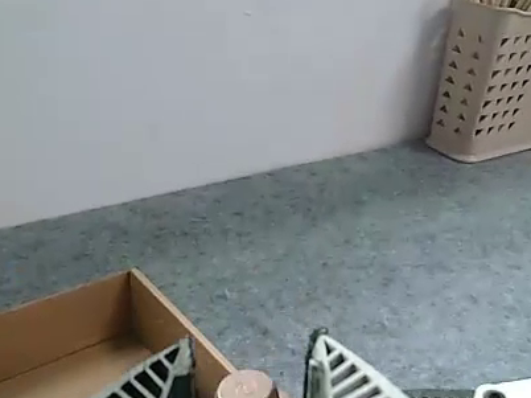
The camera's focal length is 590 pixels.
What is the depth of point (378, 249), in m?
0.502
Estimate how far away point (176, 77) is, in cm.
50.9
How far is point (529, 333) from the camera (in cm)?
42.0
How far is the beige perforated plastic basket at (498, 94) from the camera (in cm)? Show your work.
True size ≈ 15.2 cm
Opposite edges: (495, 157), (524, 11)
Size in pixels = √((524 - 495)² + (157 - 11)²) = 149 px
Distance from the camera = focal length · true size / size in pixels = 590 · 15.2 / 149 = 60.2 cm
